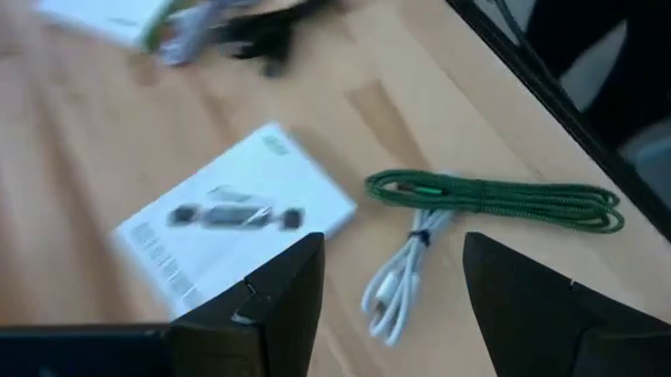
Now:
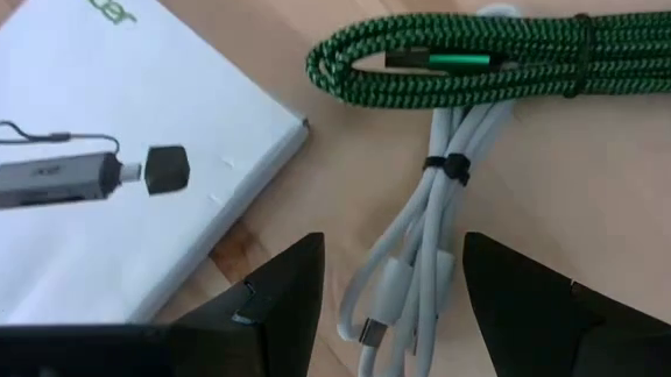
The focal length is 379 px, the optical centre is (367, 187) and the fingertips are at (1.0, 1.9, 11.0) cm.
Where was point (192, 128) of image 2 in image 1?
[307, 203]
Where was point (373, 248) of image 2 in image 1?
[381, 269]
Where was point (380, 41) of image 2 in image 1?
[396, 178]
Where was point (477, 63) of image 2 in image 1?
[435, 192]
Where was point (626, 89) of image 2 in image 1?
[499, 212]
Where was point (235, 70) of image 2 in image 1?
[330, 181]
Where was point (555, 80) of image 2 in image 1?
[468, 204]
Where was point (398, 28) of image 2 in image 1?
[404, 174]
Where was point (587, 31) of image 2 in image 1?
[482, 186]
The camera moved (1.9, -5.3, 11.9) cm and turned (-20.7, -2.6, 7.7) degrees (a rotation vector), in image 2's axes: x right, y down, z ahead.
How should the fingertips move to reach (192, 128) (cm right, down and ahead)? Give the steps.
In image 1: (307, 203)
Lens distortion: small
Without the rotation = (307, 203) rotated by (20.7, 2.6, -7.7) degrees = (315, 70)
Shift in x = 315 - 192 = 123 px
Pixels from centre = 315 - 367 = -52 px
Depth = (focal length × move right - pixels from centre × move ahead) / shift = (379 × 1.9 - (-52) × 11.9) / 123 = (720.1 - (-618.8)) / 123 = 1338.9 / 123 = 10.9 cm
Right of the camera = (x - centre x) × depth / focal length = (192 - 367) × 10.9 / 379 = -5.0 cm
Down from the camera = (y - centre y) × depth / focal length = (128 - 187) × 10.9 / 379 = -1.7 cm
From the fingertips = (right, down, depth) - fingertips = (-5.0, -1.7, 10.9) - (1.0, 1.9, 11.0) = (-6.0, -3.6, -0.1) cm
Between the fingers? no
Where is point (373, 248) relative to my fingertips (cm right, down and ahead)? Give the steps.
In image 1: (381, 269)
Lens distortion: small
Without the rotation = (381, 269) rotated by (20.7, 2.6, -7.7) degrees = (400, 127)
Shift in y = 127 - 248 = -121 px
Pixels from centre = 127 - 187 = -60 px
Depth = (focal length × move down - pixels from centre × move ahead) / shift = (379 × (-5.3) - (-60) × 11.9) / (-121) = (-2008.7 - (-714)) / (-121) = -1294.7 / (-121) = 10.7 cm
Right of the camera = (x - centre x) × depth / focal length = (373 - 367) × 10.7 / 379 = 0.2 cm
Down from the camera = (y - centre y) × depth / focal length = (248 - 187) × 10.7 / 379 = 1.7 cm
From the fingertips = (right, down, depth) - fingertips = (0.2, 1.7, 10.7) - (1.0, 1.9, 11.0) = (-0.8, -0.2, -0.3) cm
Between the fingers? yes
